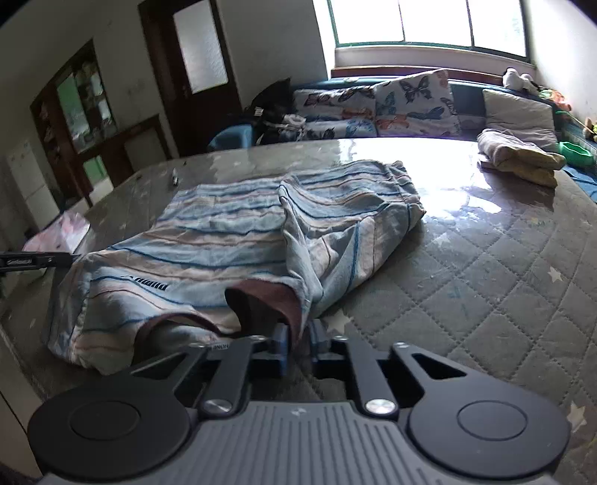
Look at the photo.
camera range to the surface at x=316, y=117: 1.77 meters
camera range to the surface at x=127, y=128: 2.17 meters
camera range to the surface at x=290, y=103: 1.82 meters
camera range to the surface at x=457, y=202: 0.33 meters
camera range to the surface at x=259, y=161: 0.57 meters
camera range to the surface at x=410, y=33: 1.86 meters
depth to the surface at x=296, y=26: 1.57 meters
